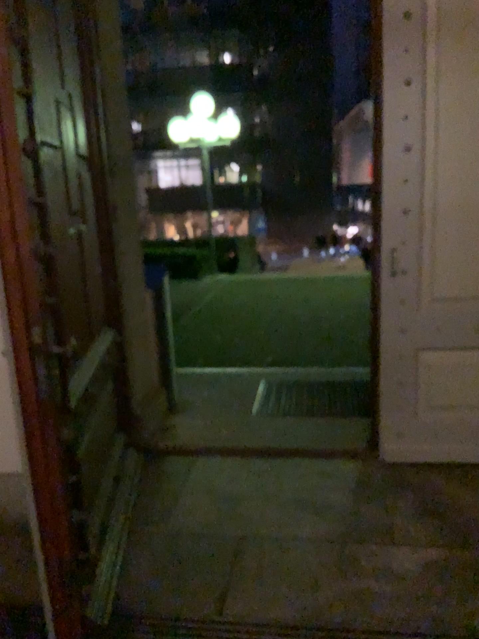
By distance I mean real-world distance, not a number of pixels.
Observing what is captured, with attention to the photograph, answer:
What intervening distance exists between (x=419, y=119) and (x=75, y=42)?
65.0 inches

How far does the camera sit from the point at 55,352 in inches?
67.6

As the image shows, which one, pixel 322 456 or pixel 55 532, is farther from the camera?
pixel 322 456

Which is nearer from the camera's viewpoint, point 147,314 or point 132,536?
point 132,536

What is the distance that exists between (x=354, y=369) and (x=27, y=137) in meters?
3.42

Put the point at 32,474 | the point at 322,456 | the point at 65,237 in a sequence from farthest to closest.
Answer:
the point at 322,456, the point at 65,237, the point at 32,474

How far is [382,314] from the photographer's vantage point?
2.89 metres

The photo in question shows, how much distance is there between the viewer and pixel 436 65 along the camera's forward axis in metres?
2.58

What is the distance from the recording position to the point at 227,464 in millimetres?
3062

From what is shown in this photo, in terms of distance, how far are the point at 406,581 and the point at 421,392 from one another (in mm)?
1095

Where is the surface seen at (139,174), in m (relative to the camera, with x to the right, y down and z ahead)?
(-0.64, -0.89, 3.52)

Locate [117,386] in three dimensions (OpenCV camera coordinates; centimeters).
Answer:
(-72, 44, 321)

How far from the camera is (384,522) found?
2461mm

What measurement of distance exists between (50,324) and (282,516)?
1471 millimetres

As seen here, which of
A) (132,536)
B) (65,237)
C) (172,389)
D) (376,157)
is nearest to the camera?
(65,237)

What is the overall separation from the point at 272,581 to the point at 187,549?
0.42m

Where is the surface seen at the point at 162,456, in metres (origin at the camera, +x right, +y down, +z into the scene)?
(-0.45, 0.84, 3.17)

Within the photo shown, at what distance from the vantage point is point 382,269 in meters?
2.84

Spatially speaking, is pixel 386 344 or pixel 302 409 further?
pixel 302 409

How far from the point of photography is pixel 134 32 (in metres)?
3.26

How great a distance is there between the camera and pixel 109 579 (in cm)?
215

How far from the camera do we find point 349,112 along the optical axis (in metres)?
2.81

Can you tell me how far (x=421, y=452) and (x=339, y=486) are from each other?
1.79 feet
